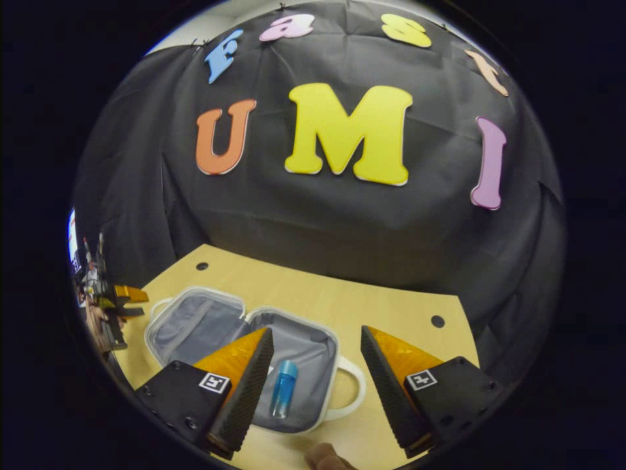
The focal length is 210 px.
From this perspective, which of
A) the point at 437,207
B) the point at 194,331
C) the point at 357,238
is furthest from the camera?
the point at 357,238

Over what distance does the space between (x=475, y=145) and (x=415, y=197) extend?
0.839ft

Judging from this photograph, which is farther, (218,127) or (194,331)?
(218,127)

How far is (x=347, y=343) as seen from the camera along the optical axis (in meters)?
0.44

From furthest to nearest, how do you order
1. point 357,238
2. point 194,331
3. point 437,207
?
1. point 357,238
2. point 437,207
3. point 194,331

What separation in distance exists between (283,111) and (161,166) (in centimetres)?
56.4

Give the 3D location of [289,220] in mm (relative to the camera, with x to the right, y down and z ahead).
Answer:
(-72, -52, 675)

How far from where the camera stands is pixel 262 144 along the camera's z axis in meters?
0.60

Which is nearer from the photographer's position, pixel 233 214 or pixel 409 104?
pixel 409 104

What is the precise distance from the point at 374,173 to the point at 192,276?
0.66 metres

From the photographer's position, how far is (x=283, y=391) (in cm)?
26.9

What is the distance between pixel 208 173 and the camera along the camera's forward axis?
687mm

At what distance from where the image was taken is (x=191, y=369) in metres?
0.07

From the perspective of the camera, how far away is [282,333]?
411 mm

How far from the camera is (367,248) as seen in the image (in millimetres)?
648

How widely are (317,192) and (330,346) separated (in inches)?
18.15

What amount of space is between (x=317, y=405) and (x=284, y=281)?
446 millimetres

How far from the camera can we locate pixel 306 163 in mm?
587

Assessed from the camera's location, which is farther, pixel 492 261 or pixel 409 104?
pixel 492 261

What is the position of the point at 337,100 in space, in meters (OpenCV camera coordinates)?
(0.068, -0.430, 0.490)

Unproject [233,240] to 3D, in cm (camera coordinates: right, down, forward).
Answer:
(-29.8, 1.8, 76.5)

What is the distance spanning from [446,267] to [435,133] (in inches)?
18.41

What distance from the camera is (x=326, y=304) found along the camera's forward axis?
22.55 inches
